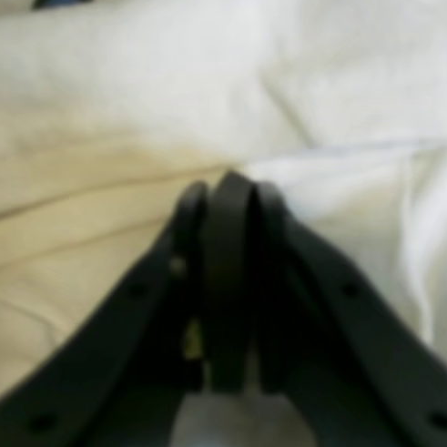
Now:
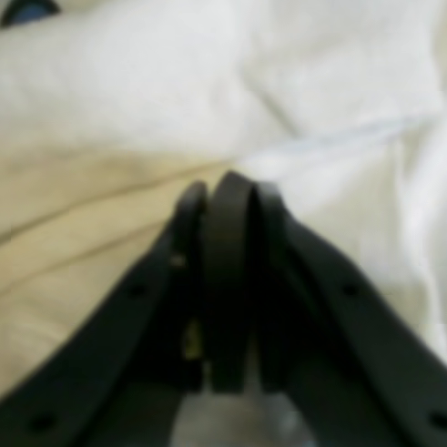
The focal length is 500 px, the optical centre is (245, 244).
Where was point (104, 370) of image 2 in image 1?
on the gripper
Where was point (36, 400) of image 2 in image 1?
on the gripper
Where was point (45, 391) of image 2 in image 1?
on the gripper
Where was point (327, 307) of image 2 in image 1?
on the gripper
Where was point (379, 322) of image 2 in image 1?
on the gripper
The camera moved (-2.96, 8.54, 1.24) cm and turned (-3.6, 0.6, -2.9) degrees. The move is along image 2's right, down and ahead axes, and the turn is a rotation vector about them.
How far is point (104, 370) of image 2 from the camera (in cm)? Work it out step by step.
Match in image 1: it moves with the camera, so can't triangulate
Depth: about 6.8 cm
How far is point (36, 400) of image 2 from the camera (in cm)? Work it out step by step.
Match in image 1: it moves with the camera, so can't triangulate
Depth: about 6.3 cm
